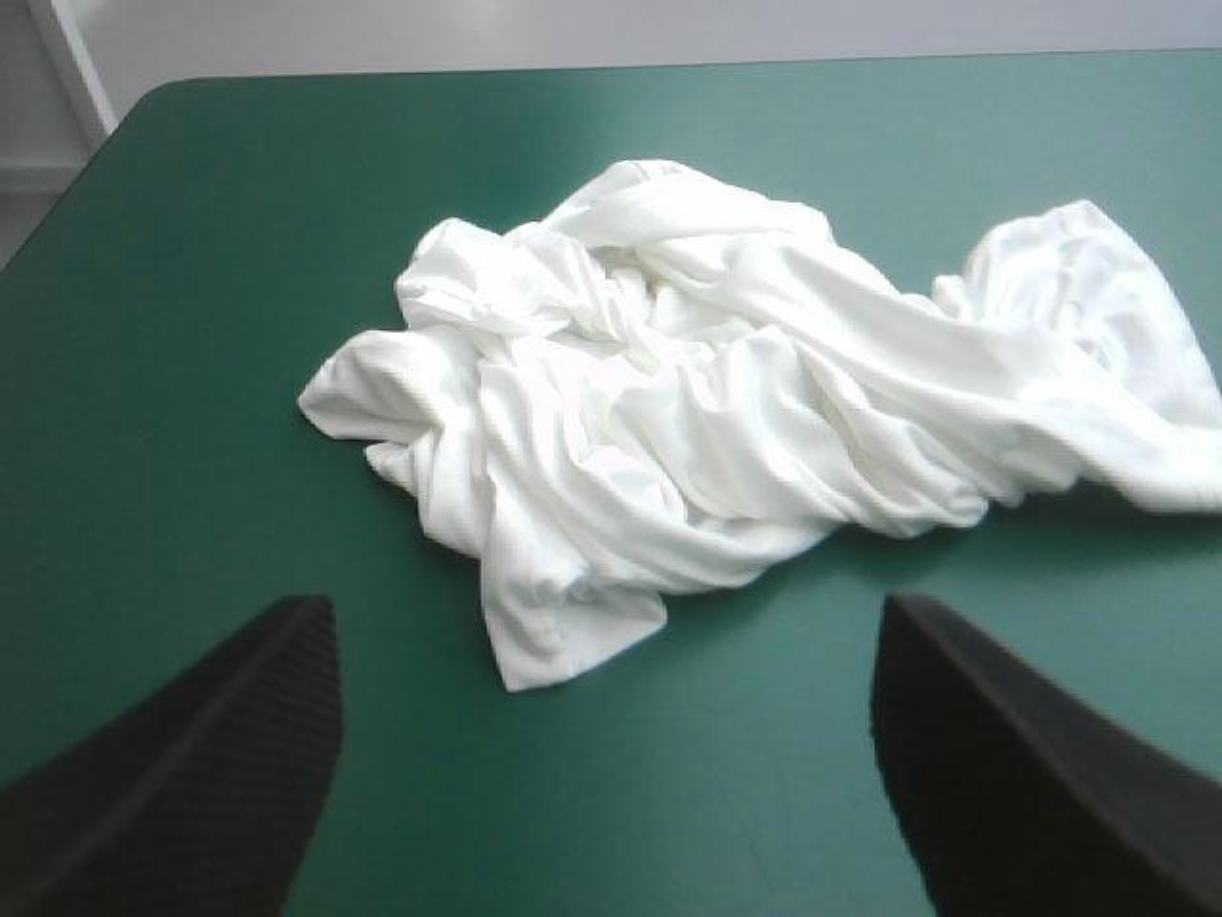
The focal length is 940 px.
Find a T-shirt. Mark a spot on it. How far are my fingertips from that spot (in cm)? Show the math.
Where the fingertips would meet: pixel (615, 659), depth ≈ 12.0 cm
T-shirt: pixel (764, 400), depth ≈ 34.6 cm
Forward = object depth − fingertip depth = 34.6 − 12.0 = 22.6 cm
Right of the fingertips ≈ 5.8 cm
Down from the fingertips ≈ -3.6 cm
Straight-line distance = √(forward² + right² + down²) = √(22.6² + 5.8² + (-3.6)²) = 23.6 cm
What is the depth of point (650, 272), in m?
0.419
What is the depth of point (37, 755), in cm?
29.6
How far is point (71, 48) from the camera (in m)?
1.903
